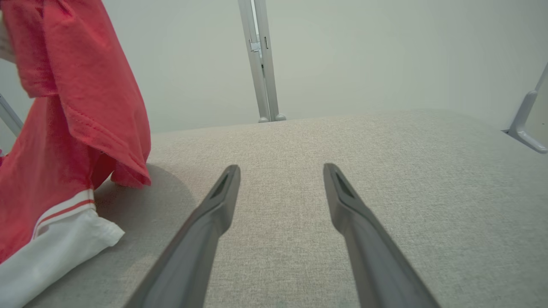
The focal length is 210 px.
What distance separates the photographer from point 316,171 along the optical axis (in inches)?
11.01

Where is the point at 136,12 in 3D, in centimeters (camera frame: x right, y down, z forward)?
(-40.9, -42.4, 61.3)

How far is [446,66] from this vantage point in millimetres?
680

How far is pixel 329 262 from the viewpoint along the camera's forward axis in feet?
0.600

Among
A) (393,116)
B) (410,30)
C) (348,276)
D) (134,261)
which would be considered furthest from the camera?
(410,30)

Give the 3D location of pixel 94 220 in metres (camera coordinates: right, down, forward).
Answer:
(-0.161, 0.060, 0.185)

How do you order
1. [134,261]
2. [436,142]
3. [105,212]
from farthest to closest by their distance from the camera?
[436,142] > [105,212] > [134,261]

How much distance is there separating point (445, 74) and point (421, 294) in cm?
89.6

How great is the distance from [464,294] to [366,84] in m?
0.690

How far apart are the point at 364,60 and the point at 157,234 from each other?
73.3 cm

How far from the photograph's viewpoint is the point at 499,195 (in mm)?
218

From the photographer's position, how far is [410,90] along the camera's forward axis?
73.0cm

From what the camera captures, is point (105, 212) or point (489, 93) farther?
point (489, 93)

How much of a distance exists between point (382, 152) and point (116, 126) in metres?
0.316

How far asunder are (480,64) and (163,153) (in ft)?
3.237

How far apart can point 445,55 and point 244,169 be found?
2.560ft

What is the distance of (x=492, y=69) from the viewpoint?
2.232 ft

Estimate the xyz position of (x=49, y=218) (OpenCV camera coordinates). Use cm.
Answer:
(-19.2, 5.6, 17.2)

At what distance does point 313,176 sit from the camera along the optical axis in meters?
0.273

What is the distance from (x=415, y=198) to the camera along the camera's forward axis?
8.92 inches

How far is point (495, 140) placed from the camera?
0.307 meters

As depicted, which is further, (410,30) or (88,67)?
(410,30)
